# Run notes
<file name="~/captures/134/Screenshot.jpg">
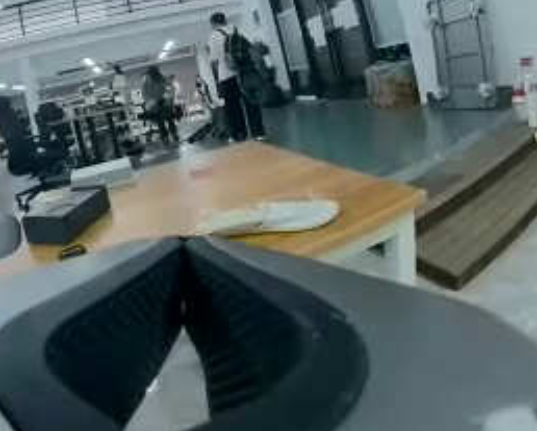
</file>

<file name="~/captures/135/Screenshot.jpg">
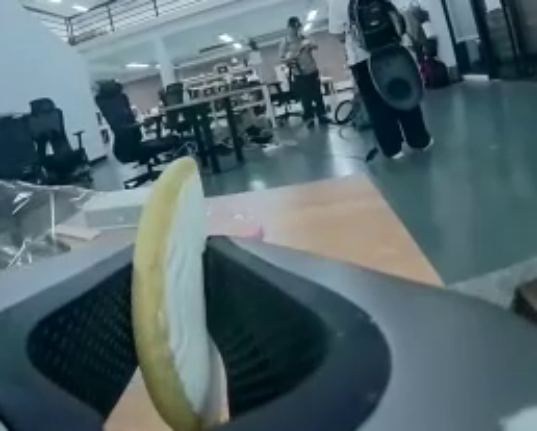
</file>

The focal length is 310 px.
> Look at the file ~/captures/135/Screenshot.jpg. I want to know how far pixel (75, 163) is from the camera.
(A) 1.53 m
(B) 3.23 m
B
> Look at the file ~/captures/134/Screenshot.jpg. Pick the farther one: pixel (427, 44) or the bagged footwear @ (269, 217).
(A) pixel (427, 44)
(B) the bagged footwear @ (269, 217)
A
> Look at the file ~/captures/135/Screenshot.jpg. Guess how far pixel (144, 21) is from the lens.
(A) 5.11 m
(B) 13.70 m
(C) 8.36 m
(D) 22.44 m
A
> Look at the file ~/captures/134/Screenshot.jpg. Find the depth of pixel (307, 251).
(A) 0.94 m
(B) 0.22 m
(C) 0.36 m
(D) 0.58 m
D
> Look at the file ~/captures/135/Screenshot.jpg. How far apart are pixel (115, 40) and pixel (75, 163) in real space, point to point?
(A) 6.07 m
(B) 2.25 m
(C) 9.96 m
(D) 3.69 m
D
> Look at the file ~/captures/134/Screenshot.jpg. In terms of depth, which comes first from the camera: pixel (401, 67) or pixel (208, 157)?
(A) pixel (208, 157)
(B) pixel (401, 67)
A
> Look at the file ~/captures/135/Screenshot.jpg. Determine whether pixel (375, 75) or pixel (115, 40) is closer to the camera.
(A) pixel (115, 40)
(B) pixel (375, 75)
B
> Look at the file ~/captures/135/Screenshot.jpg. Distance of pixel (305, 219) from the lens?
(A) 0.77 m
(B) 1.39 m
A
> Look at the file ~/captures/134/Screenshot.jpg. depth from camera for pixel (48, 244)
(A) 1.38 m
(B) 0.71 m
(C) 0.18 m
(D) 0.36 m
B
